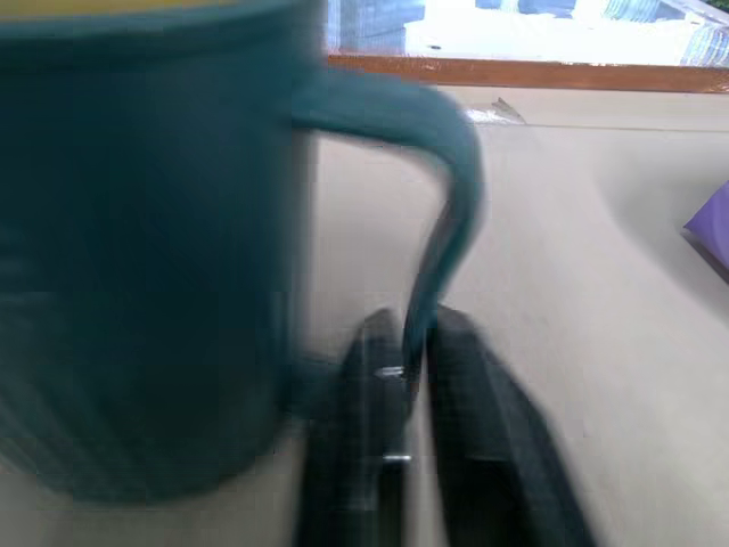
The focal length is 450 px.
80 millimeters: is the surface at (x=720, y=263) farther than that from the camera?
yes
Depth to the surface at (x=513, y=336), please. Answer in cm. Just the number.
14.9
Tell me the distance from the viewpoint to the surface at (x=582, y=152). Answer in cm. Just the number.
25.4
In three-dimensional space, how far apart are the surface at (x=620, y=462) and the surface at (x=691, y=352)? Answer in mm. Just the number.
56
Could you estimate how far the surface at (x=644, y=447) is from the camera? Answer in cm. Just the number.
12.2
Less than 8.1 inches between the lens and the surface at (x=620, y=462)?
yes
